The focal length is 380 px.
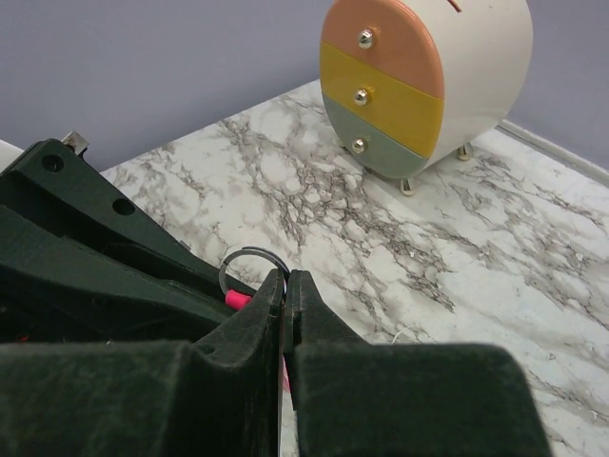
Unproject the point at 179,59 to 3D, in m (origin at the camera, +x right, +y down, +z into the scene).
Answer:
(-0.227, -0.305, 0.664)

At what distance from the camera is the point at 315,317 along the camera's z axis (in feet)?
0.311

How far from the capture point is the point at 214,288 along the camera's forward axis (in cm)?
16.1

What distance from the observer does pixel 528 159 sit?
588 millimetres

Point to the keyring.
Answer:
(249, 250)

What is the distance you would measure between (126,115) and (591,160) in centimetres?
77.8

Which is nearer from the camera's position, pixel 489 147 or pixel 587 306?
pixel 587 306

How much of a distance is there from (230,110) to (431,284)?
54.8 cm

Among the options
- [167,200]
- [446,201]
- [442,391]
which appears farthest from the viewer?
[167,200]

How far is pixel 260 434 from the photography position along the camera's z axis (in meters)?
0.067

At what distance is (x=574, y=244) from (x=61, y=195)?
55.1 centimetres

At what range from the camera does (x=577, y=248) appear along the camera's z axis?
1.543 ft

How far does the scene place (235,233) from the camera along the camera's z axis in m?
0.534

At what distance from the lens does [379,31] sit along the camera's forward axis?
42.5 centimetres

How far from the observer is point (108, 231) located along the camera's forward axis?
159 mm

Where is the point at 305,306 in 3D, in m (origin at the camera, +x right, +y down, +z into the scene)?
(0.000, 0.021, 0.102)

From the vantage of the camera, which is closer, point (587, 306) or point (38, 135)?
point (587, 306)

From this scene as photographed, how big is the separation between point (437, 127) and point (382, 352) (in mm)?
437
